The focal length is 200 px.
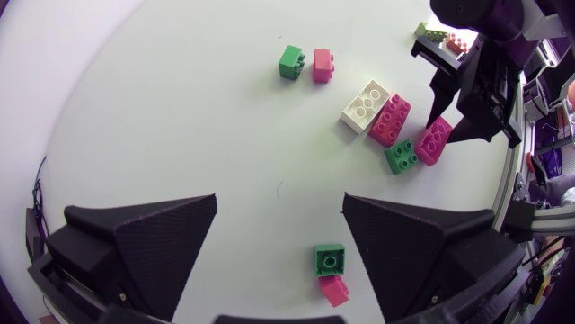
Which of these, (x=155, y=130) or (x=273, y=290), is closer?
(x=273, y=290)

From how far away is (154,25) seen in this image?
31.9 centimetres

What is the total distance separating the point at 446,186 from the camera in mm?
203

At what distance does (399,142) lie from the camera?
0.735 feet

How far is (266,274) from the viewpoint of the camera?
205 millimetres

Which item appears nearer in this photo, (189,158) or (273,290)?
(273,290)

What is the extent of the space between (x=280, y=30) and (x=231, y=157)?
0.202 metres

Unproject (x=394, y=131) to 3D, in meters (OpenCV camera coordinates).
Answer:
(0.136, -0.017, 0.209)

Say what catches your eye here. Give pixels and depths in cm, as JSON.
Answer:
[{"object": "small green brick", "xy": [330, 261], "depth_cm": 18.9}]

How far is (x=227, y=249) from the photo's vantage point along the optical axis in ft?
0.706

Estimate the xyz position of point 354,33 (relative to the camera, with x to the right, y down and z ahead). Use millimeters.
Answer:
(118, -173, 264)

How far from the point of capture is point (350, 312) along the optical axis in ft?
0.597

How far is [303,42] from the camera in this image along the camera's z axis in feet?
0.875

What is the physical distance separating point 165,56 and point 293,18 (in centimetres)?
22.4

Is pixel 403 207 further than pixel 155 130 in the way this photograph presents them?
No

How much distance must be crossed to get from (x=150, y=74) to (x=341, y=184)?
0.341 m

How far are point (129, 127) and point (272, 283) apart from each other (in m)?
0.309

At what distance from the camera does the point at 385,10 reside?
0.274 metres
